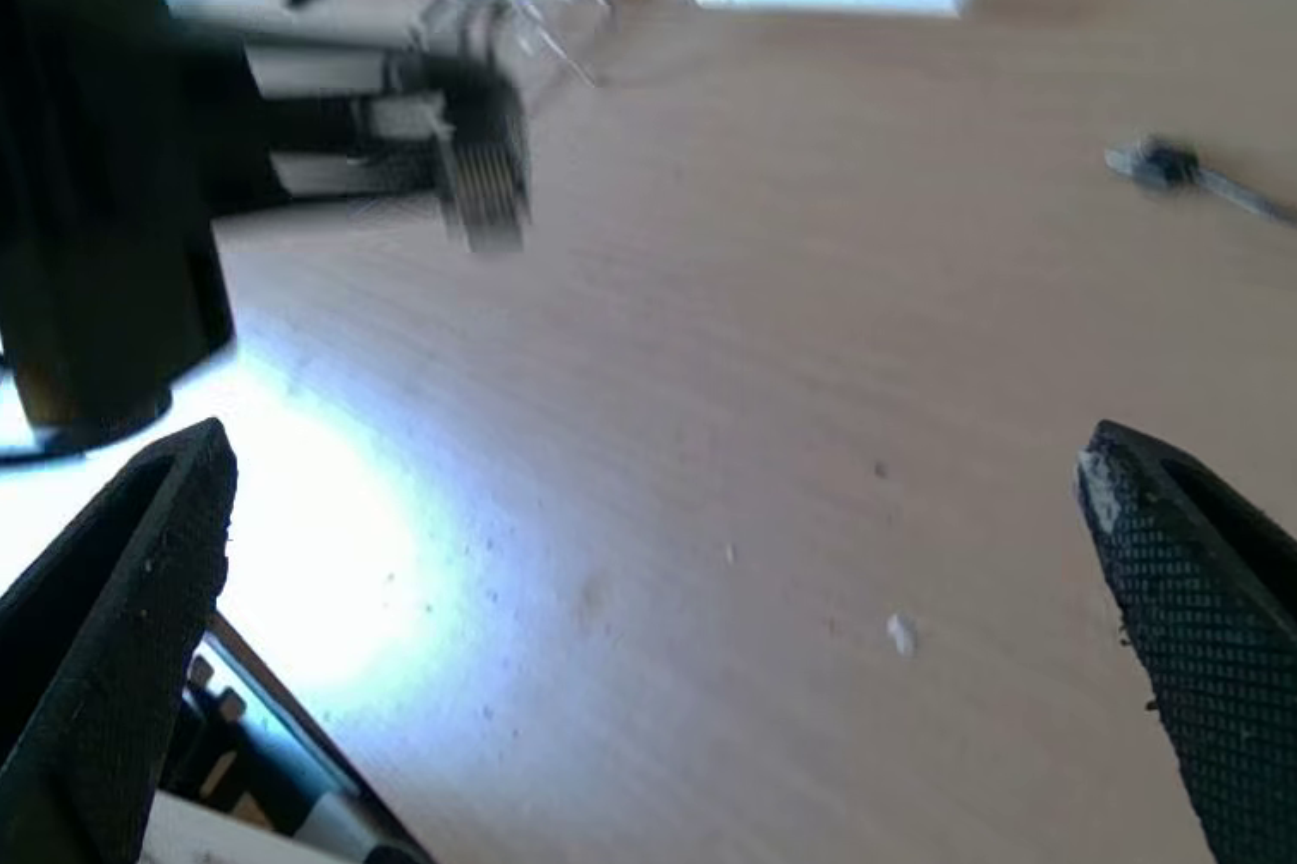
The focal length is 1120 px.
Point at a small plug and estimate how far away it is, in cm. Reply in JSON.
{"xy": [1158, 162], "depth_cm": 38.1}
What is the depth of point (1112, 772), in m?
0.319
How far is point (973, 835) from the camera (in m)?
0.337
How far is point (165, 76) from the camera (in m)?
0.182
